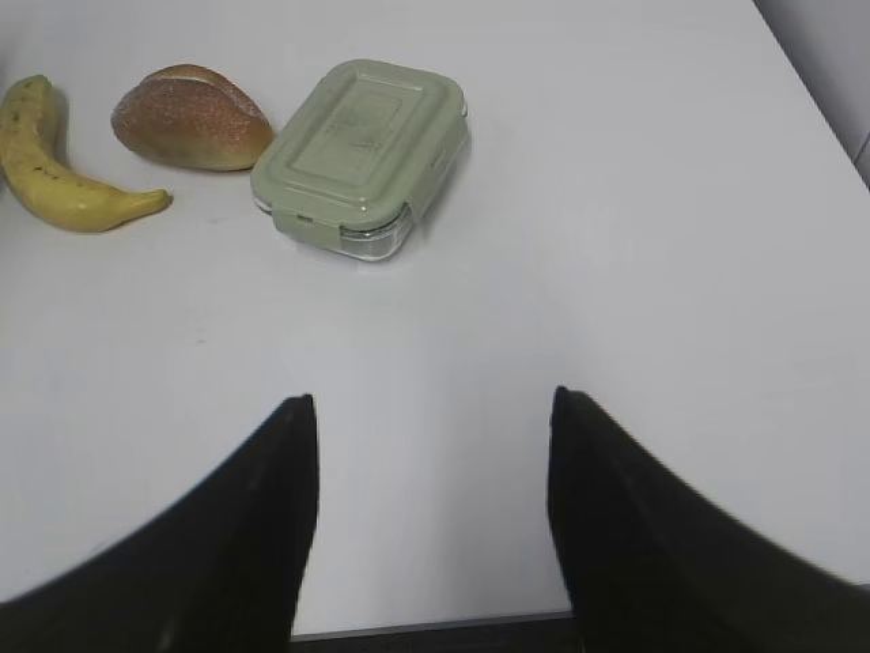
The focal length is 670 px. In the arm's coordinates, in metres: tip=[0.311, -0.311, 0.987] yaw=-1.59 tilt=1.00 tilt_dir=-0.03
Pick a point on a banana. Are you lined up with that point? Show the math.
Banana: at (64, 197)
Where the gripper would land if lowered vertically: (416, 623)
Error right in the image: about -0.232 m
Error up in the image: about 0.260 m
Image right, in the arm's axes = (cos(yaw), sin(yaw)) = (cos(-1.59), sin(-1.59)) = (-0.019, -1.000)
Image up, in the arm's axes = (-sin(yaw), cos(yaw)) = (1.000, -0.019)
Move = error right * image right + error up * image up = -0.232 * (-0.019, -1.000) + 0.260 * (1.000, -0.019) = (0.264, 0.227) m
New position = tip + move = (0.311, -0.311) + (0.264, 0.227) = (0.575, -0.084) m
Distance to move = sqrt(0.264^2 + 0.227^2) = 0.348 m
Lined up (within 0.02 m)? 0.348 >= 0.02, so no
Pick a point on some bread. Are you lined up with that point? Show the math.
Bread: at (185, 116)
Where the gripper would land if lowered vertically: (416, 623)
Error right in the image: about -0.154 m
Error up in the image: about 0.306 m
Image right, in the arm's axes = (cos(yaw), sin(yaw)) = (cos(-1.59), sin(-1.59)) = (-0.019, -1.000)
Image up, in the arm's axes = (-sin(yaw), cos(yaw)) = (1.000, -0.019)
Move = error right * image right + error up * image up = -0.154 * (-0.019, -1.000) + 0.306 * (1.000, -0.019) = (0.309, 0.148) m
New position = tip + move = (0.311, -0.311) + (0.309, 0.148) = (0.620, -0.163) m
Distance to move = sqrt(0.309^2 + 0.148^2) = 0.343 m
Lined up (within 0.02 m)? 0.343 >= 0.02, so no
